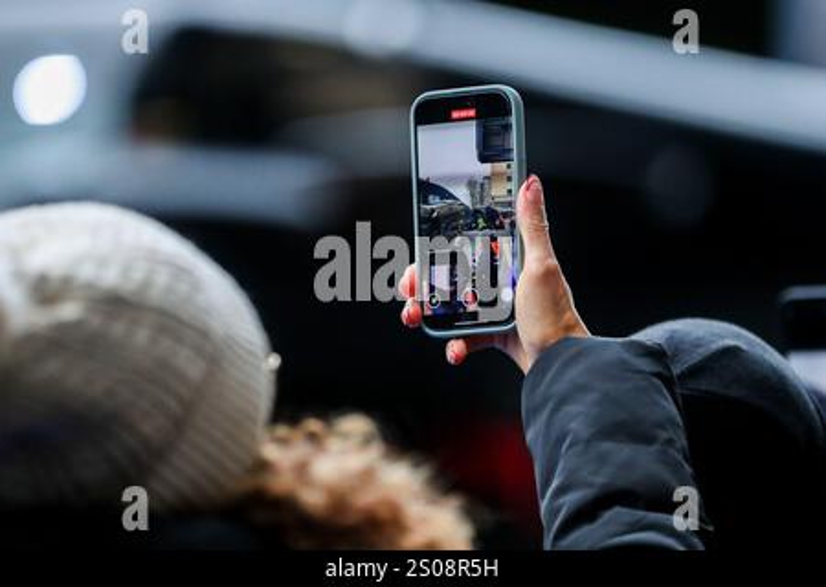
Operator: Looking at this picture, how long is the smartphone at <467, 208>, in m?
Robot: 0.15
